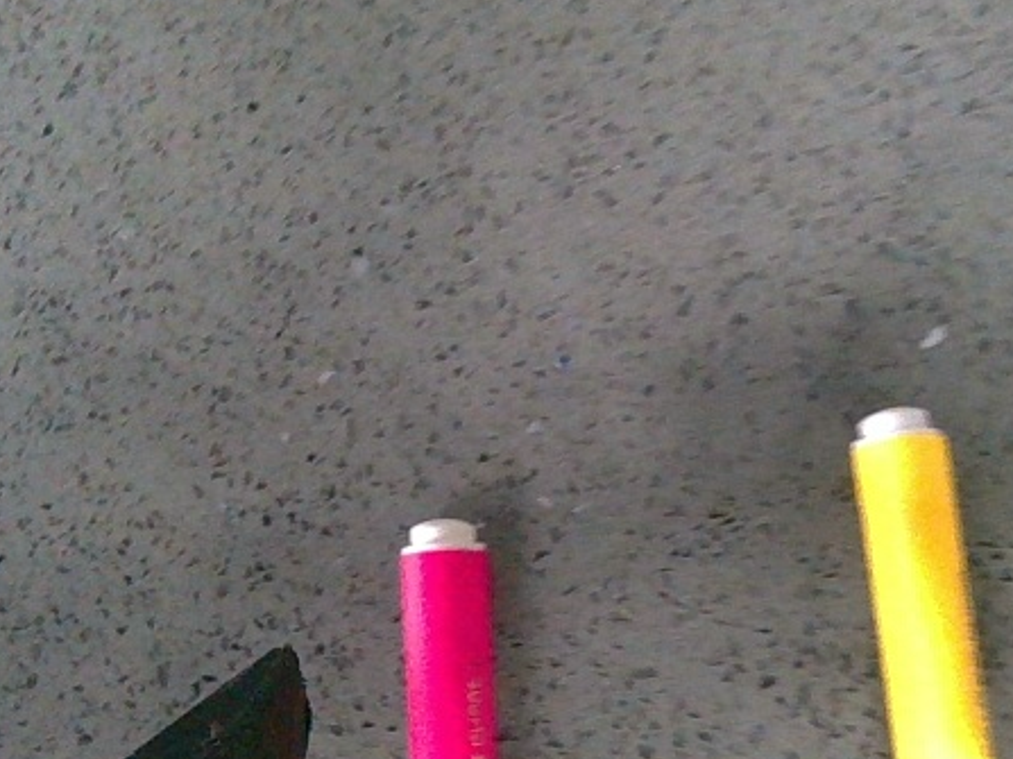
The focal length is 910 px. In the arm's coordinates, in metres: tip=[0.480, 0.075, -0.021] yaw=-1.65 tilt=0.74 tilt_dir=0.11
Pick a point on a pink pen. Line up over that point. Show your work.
Pink pen: pixel (445, 558)
Spot straight below the gripper: (690, 674)
Offset right in the image ~ -0.042 m
Offset up in the image ~ 0.020 m
Image right, in the arm's axes = (cos(yaw), sin(yaw)) = (cos(-1.65), sin(-1.65)) = (-0.079, -0.997)
Image up, in the arm's axes = (-sin(yaw), cos(yaw)) = (0.997, -0.079)
Move = offset right * image right + offset up * image up = -0.042 * (-0.079, -0.997) + 0.020 * (0.997, -0.079) = (0.023, 0.040) m
Goal = tip + move = (0.480, 0.075) + (0.023, 0.040) = (0.503, 0.115) m
Distance to move = sqrt(0.023**2 + 0.040**2) = 0.046 m
Lined up already (within 0.02 m)? 0.046 >= 0.02, so no
